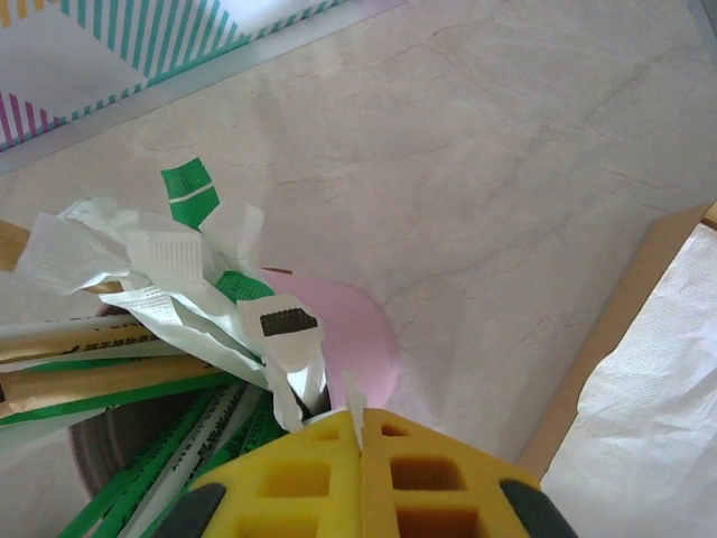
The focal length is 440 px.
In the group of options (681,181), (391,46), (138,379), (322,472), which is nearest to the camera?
(322,472)

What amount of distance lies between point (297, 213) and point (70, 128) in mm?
224

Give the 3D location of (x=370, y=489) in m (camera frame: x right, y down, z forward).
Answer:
(0.002, 0.031, 0.061)

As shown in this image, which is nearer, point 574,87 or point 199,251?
point 199,251

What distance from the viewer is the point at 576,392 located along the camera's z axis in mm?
238

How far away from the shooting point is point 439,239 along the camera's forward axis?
0.288 meters

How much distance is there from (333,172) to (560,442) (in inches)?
8.40

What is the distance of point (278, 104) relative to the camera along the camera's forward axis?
317 mm

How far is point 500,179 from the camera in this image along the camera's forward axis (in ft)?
0.927

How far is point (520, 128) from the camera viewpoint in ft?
0.925

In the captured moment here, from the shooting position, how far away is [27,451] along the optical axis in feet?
1.121

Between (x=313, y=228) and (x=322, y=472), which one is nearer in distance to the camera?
(x=322, y=472)

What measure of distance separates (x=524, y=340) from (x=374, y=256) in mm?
109

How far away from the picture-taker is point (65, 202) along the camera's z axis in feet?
1.147

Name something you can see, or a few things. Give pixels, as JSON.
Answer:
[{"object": "thin white straw wrapper", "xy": [356, 395]}]

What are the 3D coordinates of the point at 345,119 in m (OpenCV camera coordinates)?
(-0.005, -0.105, 0.306)

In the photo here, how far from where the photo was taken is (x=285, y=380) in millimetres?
91

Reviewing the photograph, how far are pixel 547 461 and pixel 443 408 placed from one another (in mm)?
70
